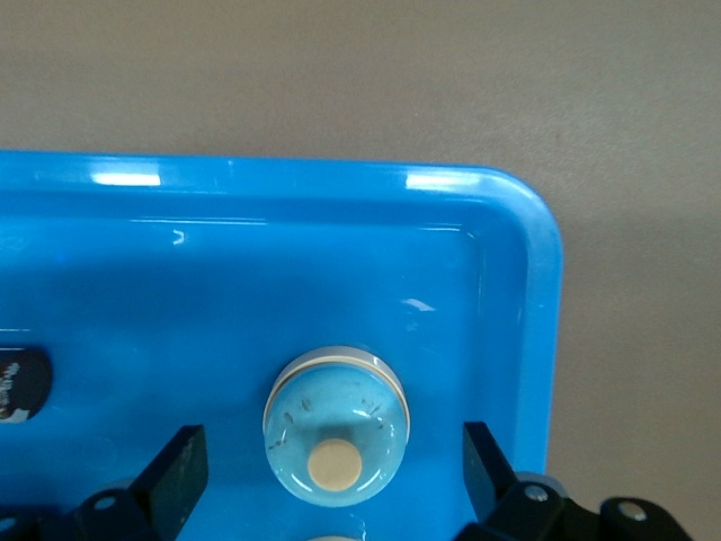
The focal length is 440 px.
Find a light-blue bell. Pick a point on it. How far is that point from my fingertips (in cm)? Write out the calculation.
Where the fingertips would meet: pixel (334, 431), depth ≈ 16.4 cm
Light-blue bell: pixel (336, 425), depth ≈ 16.6 cm
Ahead = object depth − fingertip depth = 16.6 − 16.4 = 0.2 cm
Right of the fingertips ≈ 0.1 cm
Down from the fingertips ≈ -0.1 cm
Straight-line distance = √(ahead² + right² + down²) = √(0.2² + 0.1² + (-0.1)²) = 0.2 cm
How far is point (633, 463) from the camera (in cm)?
21.2
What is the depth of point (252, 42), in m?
0.18
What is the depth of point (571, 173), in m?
0.20
